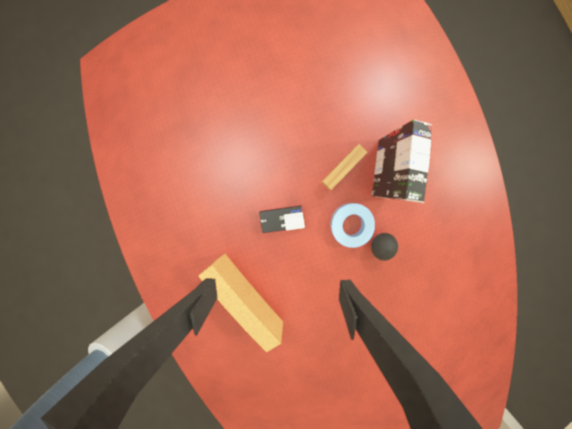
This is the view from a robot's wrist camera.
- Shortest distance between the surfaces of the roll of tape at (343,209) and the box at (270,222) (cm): 3.7
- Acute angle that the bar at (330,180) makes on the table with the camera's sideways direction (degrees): 46
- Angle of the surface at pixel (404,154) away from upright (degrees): 0
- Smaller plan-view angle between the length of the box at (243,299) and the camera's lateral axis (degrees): 52
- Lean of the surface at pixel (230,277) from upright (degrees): 0
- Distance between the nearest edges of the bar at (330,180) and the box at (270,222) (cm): 4.3
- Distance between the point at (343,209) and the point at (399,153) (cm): 11.0
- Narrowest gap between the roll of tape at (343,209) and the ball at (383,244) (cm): 0.5
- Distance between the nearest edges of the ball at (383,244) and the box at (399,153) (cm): 4.7
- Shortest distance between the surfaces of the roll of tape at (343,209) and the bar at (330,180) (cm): 2.8
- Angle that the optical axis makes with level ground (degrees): 84
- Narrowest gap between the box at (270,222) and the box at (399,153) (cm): 10.2
